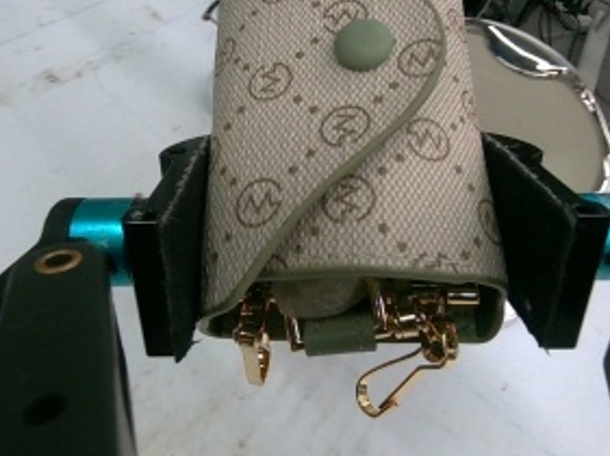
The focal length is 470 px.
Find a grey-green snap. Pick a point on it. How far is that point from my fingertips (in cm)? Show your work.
Where the fingertips would meet: at (345, 222), depth ≈ 11.2 cm
Grey-green snap: at (363, 44), depth ≈ 9.2 cm
Ahead = object depth - fingertip depth = 9.2 - 11.2 = -2.0 cm
Right of the fingertips ≈ 0.2 cm
Down from the fingertips ≈ -3.6 cm
Straight-line distance = √(ahead² + right² + down²) = √((-2.0)² + 0.2² + (-3.6)²) = 4.1 cm
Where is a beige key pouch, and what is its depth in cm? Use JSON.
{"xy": [348, 131], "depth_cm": 8.9}
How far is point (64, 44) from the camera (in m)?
0.342
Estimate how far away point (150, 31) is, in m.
0.363
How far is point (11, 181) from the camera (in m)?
0.271
